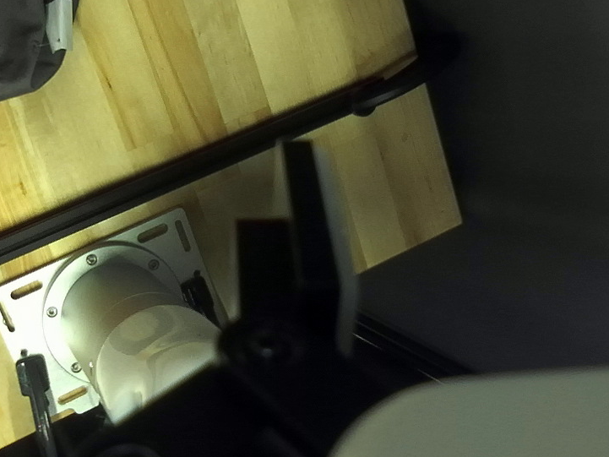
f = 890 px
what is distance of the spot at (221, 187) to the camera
~77.4 centimeters
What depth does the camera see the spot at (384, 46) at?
~81.5 centimeters
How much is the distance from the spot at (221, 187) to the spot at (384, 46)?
~19.6 centimeters
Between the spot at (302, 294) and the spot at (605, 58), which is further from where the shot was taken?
The spot at (605, 58)
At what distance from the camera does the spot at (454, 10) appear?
~77.3 centimeters
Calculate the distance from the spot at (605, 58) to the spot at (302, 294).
~60.4 centimeters
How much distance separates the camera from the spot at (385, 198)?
~84.0 centimeters
